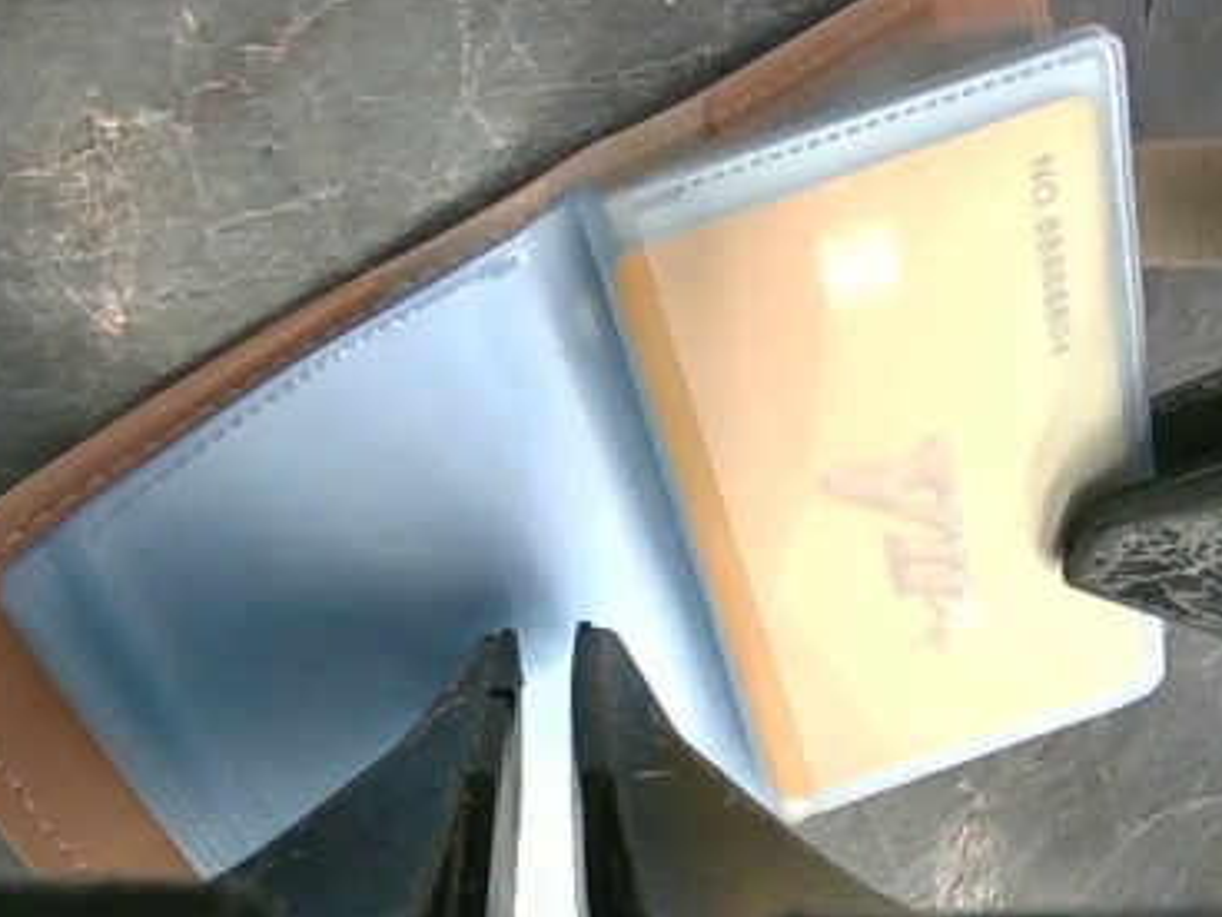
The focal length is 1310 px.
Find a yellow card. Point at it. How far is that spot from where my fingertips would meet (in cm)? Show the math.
Where the fingertips would meet: at (540, 671), depth ≈ 14.9 cm
Yellow card: at (888, 377), depth ≈ 15.1 cm
Ahead = object depth - fingertip depth = 15.1 - 14.9 = 0.2 cm
Right of the fingertips ≈ 4.0 cm
Down from the fingertips ≈ -3.4 cm
Distance = sqrt(ahead^2 + right^2 + down^2) = sqrt(0.2^2 + 4.0^2 + (-3.4)^2) = 5.3 cm
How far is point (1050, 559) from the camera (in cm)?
16.6
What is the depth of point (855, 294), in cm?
14.6
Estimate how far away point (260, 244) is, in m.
0.125
